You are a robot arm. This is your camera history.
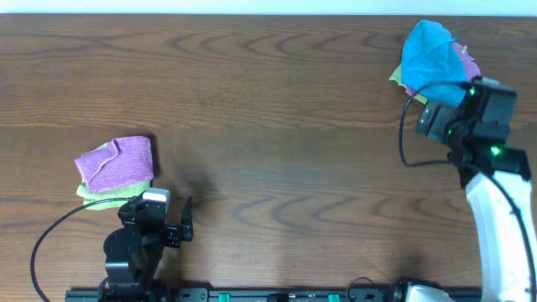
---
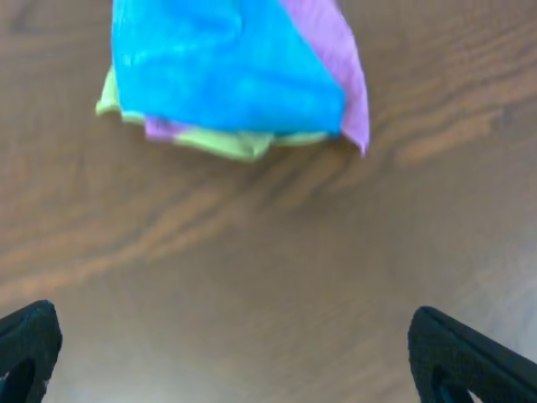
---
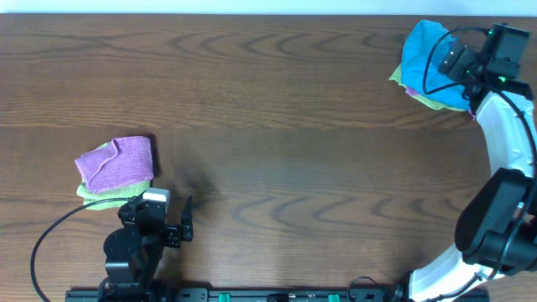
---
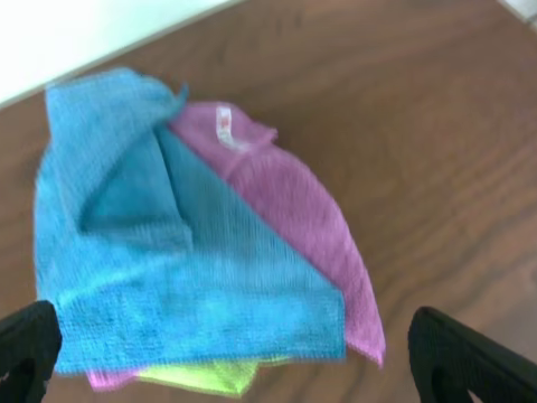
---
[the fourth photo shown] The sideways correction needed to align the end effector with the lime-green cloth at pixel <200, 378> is 0.019 m left.
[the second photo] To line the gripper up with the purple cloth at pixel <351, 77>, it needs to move 0.097 m right.
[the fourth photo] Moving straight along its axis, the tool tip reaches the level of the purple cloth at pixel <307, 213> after 0.133 m.
